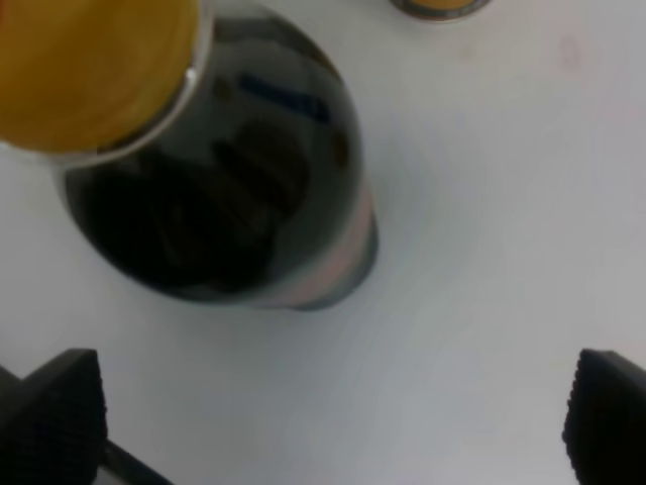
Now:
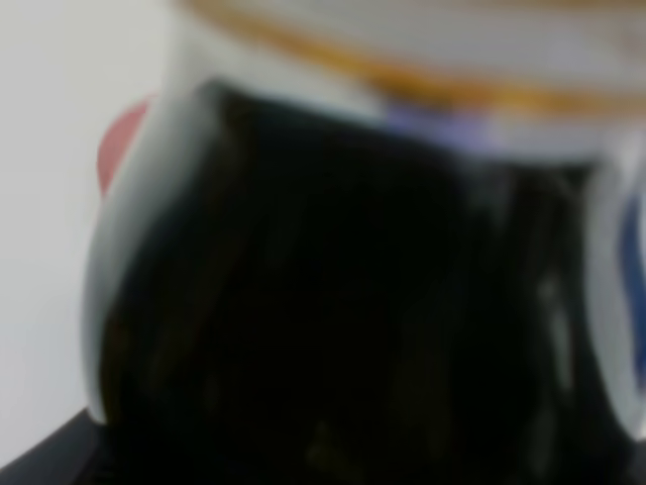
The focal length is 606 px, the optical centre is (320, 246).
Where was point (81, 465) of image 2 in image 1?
on the gripper
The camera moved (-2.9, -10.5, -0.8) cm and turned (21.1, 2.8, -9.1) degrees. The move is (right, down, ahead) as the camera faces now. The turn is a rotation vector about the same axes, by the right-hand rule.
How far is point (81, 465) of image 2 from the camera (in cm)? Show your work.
In image 1: it moves with the camera, so can't triangulate
Estimated depth: about 10.0 cm
